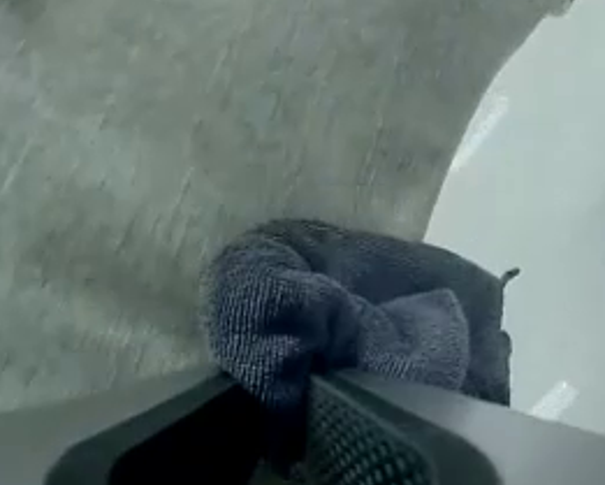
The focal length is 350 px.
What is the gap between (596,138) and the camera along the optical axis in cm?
57.6

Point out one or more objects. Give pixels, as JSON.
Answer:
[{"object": "cloth", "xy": [339, 305]}]

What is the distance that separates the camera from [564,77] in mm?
679

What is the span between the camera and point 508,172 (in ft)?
2.360

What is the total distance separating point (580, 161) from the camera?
591 mm

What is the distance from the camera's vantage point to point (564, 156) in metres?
0.623
